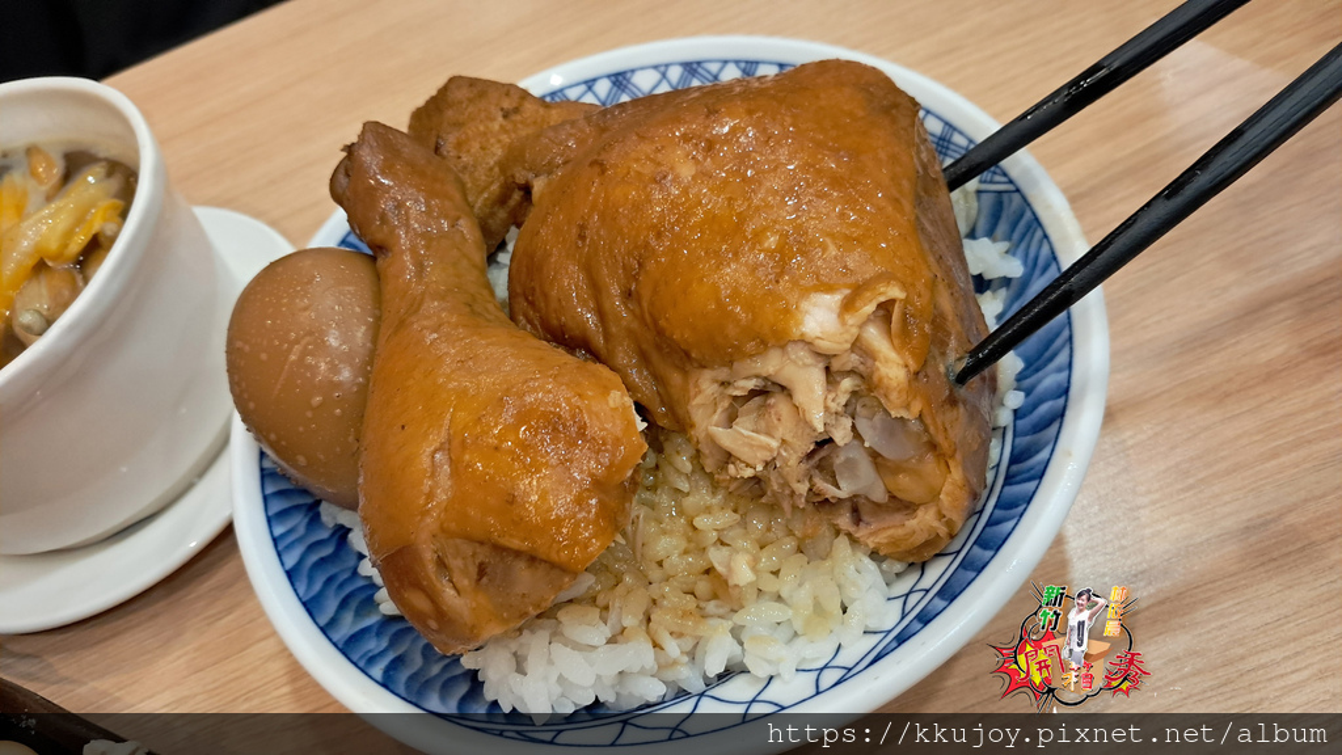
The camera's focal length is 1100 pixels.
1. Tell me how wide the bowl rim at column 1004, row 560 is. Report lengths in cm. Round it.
20 cm
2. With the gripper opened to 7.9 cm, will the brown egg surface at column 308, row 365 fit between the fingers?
yep
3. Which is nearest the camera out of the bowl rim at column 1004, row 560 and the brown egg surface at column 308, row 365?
the bowl rim
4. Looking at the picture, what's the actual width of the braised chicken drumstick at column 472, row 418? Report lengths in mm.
55 mm
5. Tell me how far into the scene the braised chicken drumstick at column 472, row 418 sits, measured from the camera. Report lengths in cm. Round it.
22 cm
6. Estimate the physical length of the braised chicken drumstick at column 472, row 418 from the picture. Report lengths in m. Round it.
0.10 m
